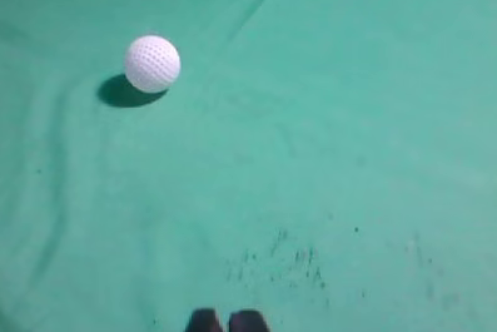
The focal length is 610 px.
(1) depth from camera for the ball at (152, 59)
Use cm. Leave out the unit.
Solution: 42.9
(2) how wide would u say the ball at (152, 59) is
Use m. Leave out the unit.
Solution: 0.038
